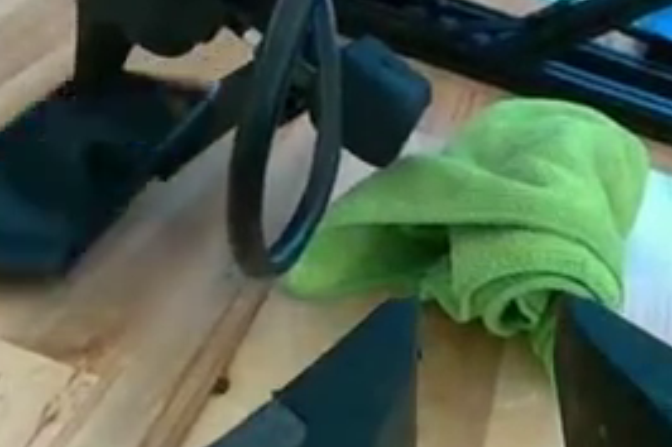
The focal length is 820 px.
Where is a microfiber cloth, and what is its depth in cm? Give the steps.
Location: (486, 228)
Edges: (365, 180), (623, 253)
Apparent size = sqrt((623 - 365)^2 + (253 - 180)^2) = 268 px
True size: about 10.7 cm
Depth = focal length * true size / apparent size = 820 * 10.7 / 268 = 32.7 cm
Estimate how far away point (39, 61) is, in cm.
42.5
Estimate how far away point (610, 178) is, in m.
0.370
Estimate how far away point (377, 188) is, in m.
0.335
